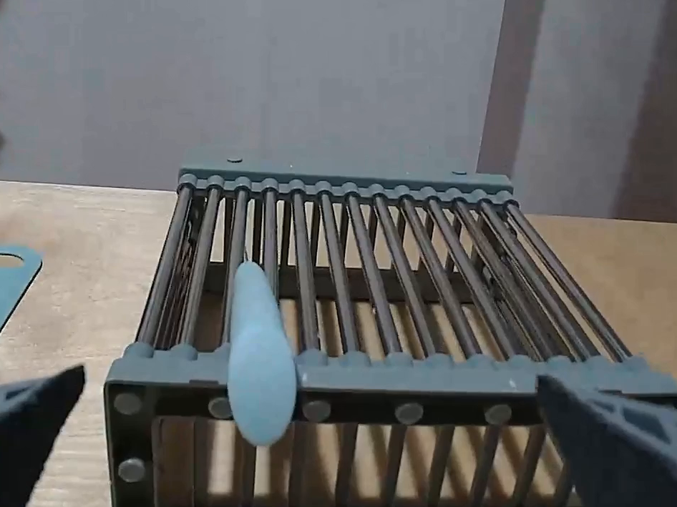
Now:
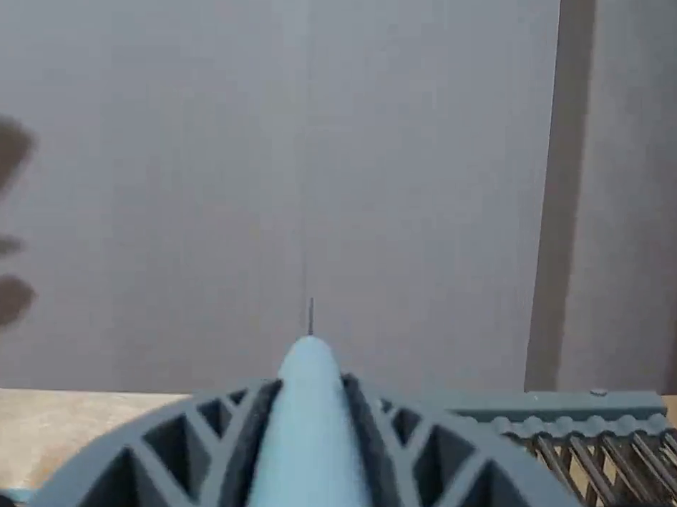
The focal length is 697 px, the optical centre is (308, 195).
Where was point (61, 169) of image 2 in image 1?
[32, 20]
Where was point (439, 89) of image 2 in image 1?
out of view
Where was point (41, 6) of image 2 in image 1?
out of view
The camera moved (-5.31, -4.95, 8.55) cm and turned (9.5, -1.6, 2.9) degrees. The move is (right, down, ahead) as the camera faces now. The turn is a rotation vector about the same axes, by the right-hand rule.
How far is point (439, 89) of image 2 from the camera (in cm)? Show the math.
Same point in image 1: out of view, so can't triangulate
Estimated depth ≈ 141.4 cm
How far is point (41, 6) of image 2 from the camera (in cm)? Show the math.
Same point in image 1: out of view, so can't triangulate
Estimated depth ≈ 154.9 cm
